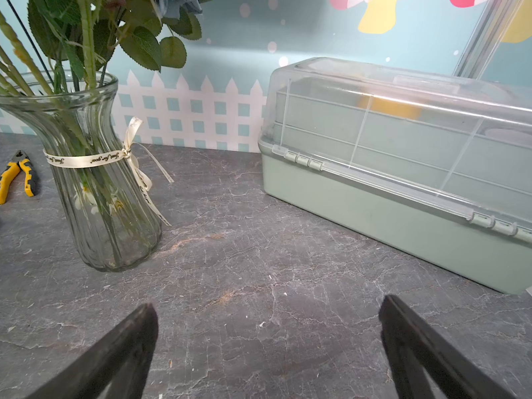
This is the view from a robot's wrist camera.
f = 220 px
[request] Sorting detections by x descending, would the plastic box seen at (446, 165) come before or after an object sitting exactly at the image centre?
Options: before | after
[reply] before
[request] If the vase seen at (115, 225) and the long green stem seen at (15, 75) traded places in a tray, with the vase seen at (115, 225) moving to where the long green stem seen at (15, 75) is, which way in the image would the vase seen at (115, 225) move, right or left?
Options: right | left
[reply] left
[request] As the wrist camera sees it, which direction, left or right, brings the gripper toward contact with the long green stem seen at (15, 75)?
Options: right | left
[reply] left
